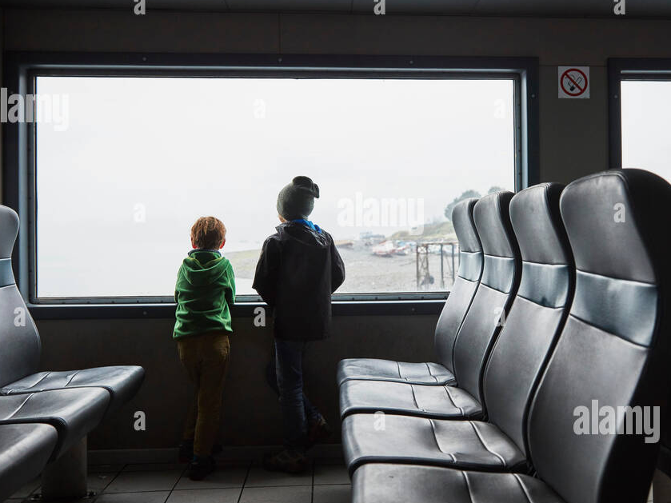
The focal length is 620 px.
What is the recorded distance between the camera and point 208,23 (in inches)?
145

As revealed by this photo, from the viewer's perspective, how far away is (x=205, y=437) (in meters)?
3.22

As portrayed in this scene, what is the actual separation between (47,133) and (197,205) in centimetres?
96

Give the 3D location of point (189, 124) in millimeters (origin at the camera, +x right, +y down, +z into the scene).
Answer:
(-865, -762, 3810)

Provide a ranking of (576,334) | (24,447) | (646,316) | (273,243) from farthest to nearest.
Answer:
(273,243) > (24,447) > (576,334) > (646,316)

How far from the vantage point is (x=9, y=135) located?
3.68 metres

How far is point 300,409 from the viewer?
3.24 m

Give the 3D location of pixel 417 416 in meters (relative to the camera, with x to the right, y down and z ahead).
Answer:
(0.31, 0.62, 2.33)

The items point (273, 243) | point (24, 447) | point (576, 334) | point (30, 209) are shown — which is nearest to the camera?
point (576, 334)

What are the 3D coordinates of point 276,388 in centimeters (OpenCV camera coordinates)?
(-31, 74, 340)

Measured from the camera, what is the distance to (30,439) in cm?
216

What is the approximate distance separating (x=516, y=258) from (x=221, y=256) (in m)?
1.64

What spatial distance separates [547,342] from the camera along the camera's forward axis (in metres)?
1.79

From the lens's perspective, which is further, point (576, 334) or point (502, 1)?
point (502, 1)

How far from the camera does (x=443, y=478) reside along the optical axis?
1.72 metres

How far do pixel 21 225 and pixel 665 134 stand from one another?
12.8 ft

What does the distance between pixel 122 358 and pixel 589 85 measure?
3.18 meters

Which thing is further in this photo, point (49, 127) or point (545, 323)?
point (49, 127)

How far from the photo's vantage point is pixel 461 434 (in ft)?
7.01

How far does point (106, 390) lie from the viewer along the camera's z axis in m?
2.80

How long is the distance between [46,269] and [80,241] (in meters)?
0.25

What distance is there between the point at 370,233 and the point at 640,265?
256 centimetres

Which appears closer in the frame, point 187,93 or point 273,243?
point 273,243
